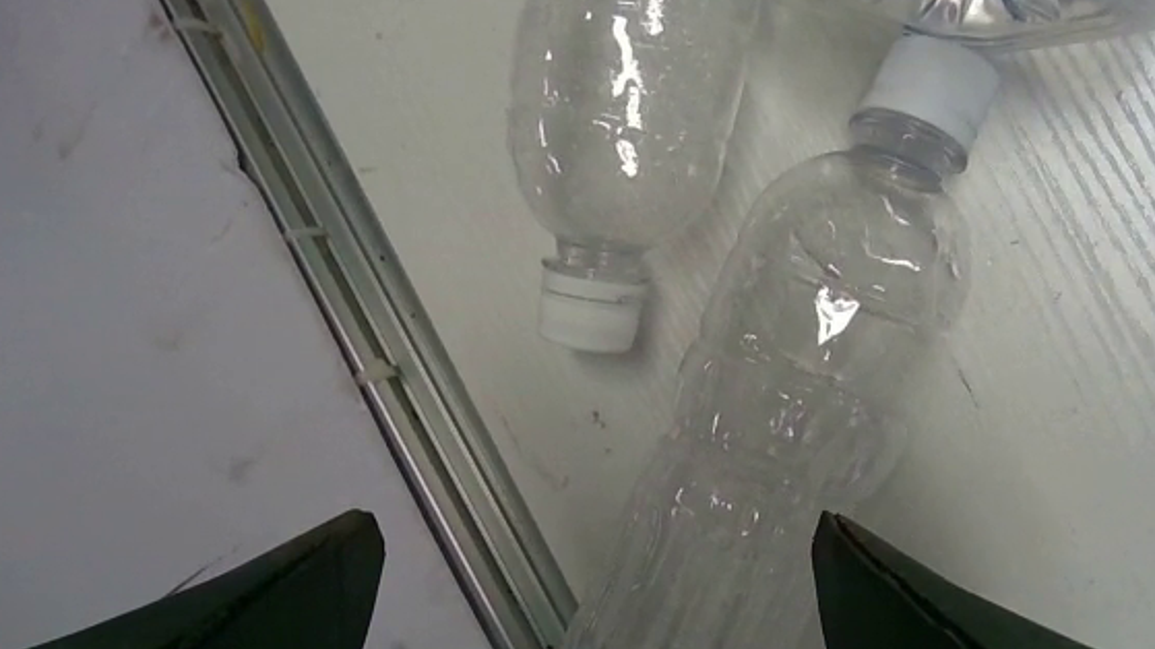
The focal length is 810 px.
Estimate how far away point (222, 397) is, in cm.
34.6
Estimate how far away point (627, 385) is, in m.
0.28
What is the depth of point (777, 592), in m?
0.21
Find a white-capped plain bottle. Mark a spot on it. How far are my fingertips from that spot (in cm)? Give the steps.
Where the fingertips would meet: pixel (596, 530), depth ≈ 14.9 cm
White-capped plain bottle: pixel (844, 277), depth ≈ 21.6 cm
Ahead = object depth - fingertip depth = 21.6 - 14.9 = 6.7 cm
Right of the fingertips ≈ 6.3 cm
Down from the fingertips ≈ -6.0 cm
Straight-line distance = √(ahead² + right² + down²) = √(6.7² + 6.3² + (-6.0)²) = 11.0 cm
